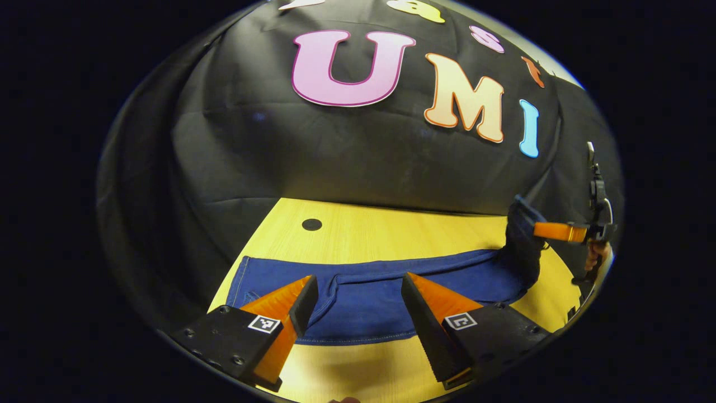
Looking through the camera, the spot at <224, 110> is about 0.343 m away.
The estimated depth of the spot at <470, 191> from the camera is 0.526 m.
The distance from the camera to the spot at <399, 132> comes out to 0.423 m.
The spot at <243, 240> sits 0.591 m from the camera.
